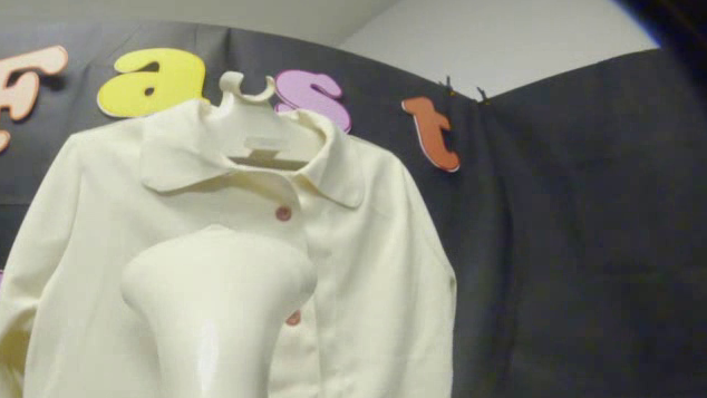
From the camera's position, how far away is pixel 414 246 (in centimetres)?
39.4

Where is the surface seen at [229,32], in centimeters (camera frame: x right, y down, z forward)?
(-27.1, -53.7, 86.9)

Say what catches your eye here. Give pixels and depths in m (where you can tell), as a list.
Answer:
- garment steamer (213,375)
- cream shirt (378,319): 0.317 m

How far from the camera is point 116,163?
266mm

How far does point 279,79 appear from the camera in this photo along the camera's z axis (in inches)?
33.94

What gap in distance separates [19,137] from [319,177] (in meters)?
0.581

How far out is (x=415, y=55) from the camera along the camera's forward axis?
1892mm

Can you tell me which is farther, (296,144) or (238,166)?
(296,144)

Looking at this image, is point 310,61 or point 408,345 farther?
point 310,61

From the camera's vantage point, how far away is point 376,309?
0.321m

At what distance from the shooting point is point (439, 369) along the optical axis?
0.334 m

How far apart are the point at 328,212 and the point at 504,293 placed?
834mm

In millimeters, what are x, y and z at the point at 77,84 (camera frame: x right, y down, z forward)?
(-517, -321, 574)

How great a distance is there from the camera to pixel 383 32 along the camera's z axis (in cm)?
216.3

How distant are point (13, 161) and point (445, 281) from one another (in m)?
0.719

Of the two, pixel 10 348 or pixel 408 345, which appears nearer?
pixel 10 348

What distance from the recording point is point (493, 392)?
0.870 m

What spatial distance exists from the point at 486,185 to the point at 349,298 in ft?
3.003
